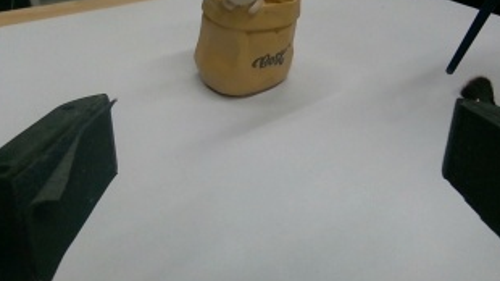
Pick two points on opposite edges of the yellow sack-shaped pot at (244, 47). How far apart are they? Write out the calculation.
True size ≈ 7.5 cm
Opposite edges: (200, 28), (292, 43)
Size in pixels = √((292 − 200)² + (43 − 28)²) = 93 px
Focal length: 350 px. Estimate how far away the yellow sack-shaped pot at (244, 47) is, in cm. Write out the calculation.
Depth = focal length × true size / size in pixels = 350 × 7.5 / 93 = 28.2 cm
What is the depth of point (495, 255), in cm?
18.6
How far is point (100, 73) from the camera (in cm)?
30.7
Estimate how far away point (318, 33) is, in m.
0.408
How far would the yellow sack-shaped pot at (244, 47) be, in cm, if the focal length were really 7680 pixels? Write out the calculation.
Depth = focal length × true size / size in pixels = 7680 × 7.5 / 93 = 619.4 cm
